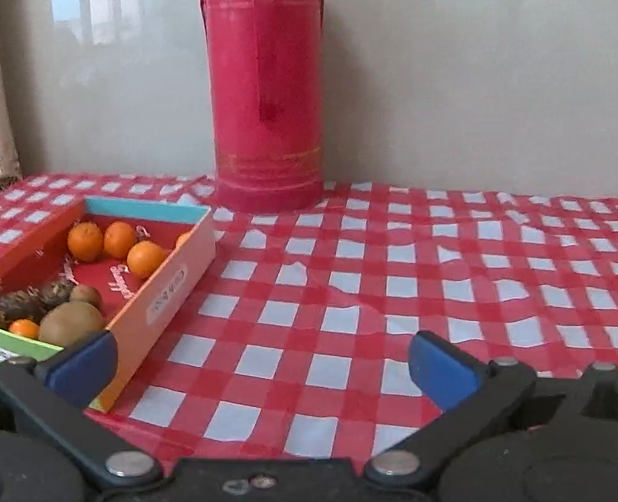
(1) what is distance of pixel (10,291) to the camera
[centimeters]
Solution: 36.3 centimeters
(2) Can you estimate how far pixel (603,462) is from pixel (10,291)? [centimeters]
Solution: 45.4 centimeters
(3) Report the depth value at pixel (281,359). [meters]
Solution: 0.345 meters
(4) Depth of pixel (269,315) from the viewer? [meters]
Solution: 0.396 meters
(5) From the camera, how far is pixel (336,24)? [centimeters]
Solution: 58.5 centimeters
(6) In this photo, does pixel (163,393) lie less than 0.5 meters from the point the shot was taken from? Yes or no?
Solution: yes
